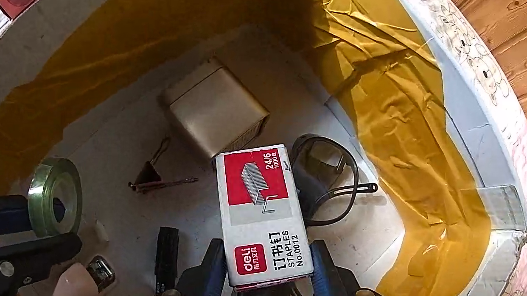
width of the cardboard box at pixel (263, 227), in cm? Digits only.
3.6
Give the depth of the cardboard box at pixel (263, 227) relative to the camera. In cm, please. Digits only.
11.5
